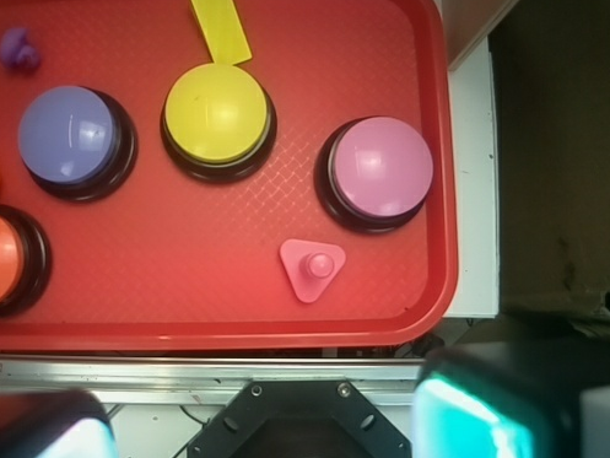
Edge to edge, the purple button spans 7cm.
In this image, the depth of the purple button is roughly 26cm.
